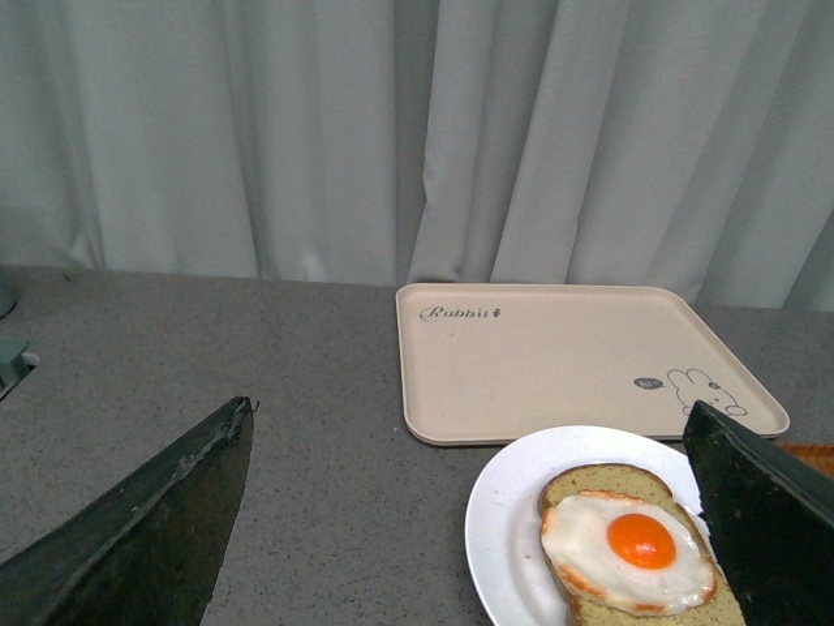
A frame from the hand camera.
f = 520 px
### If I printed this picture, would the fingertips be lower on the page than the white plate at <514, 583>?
no

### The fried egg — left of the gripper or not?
no

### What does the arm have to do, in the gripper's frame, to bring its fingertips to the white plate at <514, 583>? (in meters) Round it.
0.05 to the right; 0.25 down; 0.13 forward

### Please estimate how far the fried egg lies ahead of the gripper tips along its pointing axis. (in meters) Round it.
0.13

